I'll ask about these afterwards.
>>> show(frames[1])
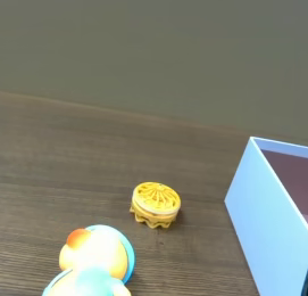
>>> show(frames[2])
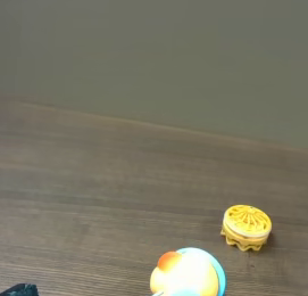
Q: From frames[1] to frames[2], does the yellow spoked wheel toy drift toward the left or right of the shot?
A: Right.
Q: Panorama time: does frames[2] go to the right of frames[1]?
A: No.
